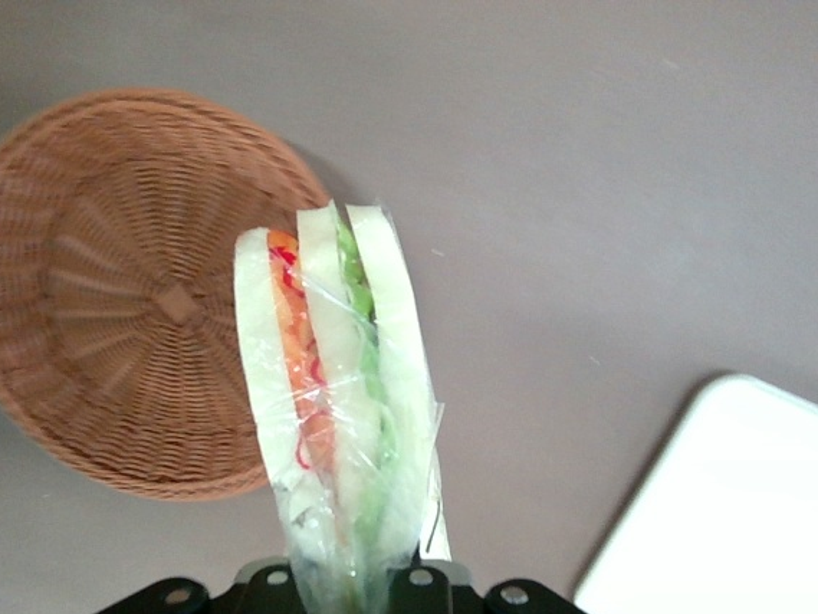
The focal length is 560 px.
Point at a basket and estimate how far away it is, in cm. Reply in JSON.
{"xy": [117, 345], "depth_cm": 43.9}
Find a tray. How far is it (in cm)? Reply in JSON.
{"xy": [748, 534], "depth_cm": 47.8}
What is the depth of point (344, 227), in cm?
14.1
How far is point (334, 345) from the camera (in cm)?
12.7
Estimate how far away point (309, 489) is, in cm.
12.1
